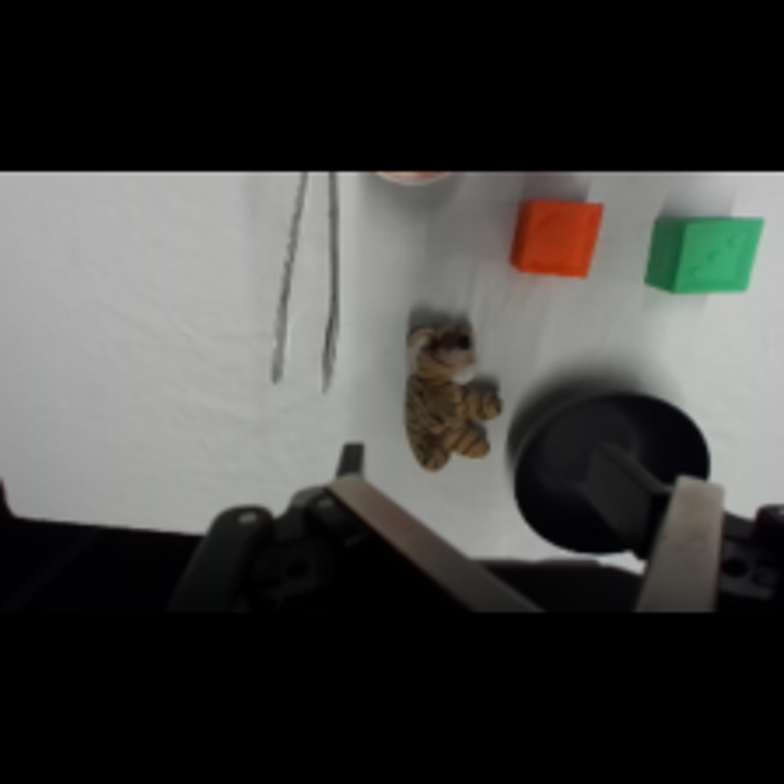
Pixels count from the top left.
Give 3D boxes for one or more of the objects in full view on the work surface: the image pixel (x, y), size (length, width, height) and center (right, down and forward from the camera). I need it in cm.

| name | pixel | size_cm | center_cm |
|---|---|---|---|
| green block | [694, 253] | [6.1, 5.4, 5.2] | [24.8, -11.2, 34.7] |
| tiger plush toy | [446, 414] | [13.1, 8.5, 7.5] | [5.7, 0.7, 39.4] |

